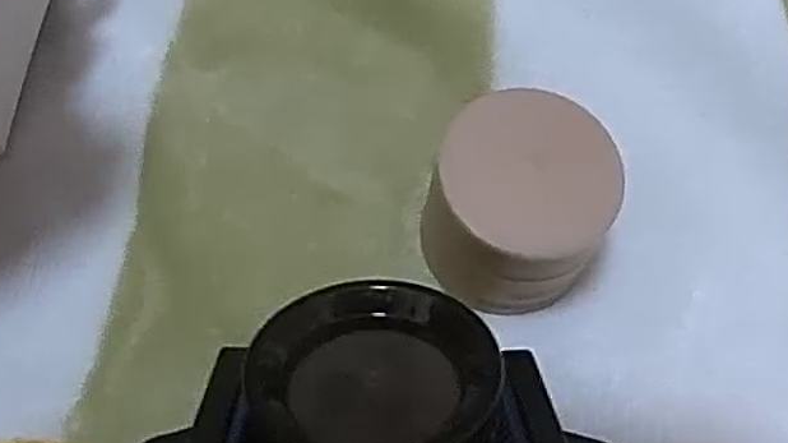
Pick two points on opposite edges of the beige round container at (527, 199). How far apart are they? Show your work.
Actual size ≈ 3.1 cm
Edge pixels: (434, 174), (610, 232)
Apparent size = √((610 - 434)² + (232 - 174)²) = 185 px
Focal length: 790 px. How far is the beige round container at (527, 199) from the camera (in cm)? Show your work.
Depth = focal length × actual size / apparent size = 790 × 3.1 / 185 = 13.2 cm
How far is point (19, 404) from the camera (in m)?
0.128
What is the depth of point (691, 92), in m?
0.154
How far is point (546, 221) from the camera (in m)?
0.126
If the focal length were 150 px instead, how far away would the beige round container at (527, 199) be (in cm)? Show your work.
Depth = focal length × actual size / apparent size = 150 × 3.1 / 185 = 2.5 cm
